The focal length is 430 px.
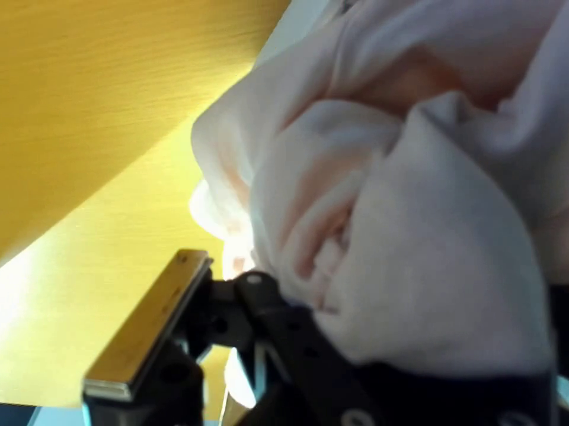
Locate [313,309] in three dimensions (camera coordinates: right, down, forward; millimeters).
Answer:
(7, 23, 104)

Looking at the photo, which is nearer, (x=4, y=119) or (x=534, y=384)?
(x=534, y=384)

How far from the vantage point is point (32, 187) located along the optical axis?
48.5 cm

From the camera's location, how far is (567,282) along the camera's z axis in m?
0.108

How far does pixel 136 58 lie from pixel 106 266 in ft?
1.044

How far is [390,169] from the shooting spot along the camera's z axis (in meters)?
0.093

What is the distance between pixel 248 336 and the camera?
0.366 ft

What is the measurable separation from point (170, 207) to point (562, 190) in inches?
16.78

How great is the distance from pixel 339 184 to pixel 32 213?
0.526 meters

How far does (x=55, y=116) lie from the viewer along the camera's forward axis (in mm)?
411

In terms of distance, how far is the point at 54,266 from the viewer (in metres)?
0.590

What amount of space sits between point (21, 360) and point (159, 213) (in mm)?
584

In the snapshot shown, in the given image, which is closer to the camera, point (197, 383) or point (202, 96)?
point (197, 383)

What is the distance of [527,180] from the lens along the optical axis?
96 millimetres

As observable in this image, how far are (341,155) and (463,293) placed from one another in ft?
0.129

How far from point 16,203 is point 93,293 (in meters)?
0.183

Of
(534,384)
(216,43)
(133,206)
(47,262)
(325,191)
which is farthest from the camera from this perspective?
(47,262)

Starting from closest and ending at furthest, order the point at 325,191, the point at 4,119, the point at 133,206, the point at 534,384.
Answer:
the point at 534,384 → the point at 325,191 → the point at 4,119 → the point at 133,206

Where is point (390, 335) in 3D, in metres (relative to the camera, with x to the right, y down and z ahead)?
(0.021, 0.024, 0.086)

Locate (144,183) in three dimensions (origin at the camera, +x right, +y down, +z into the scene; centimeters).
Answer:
(-15.2, -3.2, 46.1)

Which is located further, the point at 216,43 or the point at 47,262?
the point at 47,262

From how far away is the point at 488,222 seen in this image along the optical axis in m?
0.084

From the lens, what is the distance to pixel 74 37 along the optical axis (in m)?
0.353
